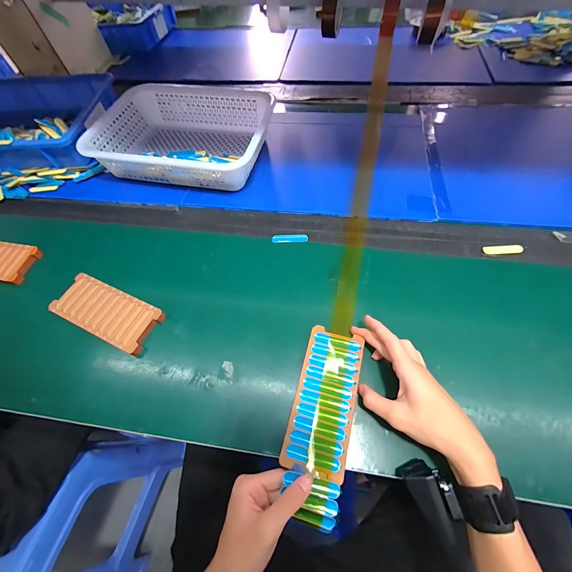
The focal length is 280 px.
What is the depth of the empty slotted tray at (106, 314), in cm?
43.7
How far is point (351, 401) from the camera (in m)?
0.341
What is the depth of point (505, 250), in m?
0.449
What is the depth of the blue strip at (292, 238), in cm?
49.4
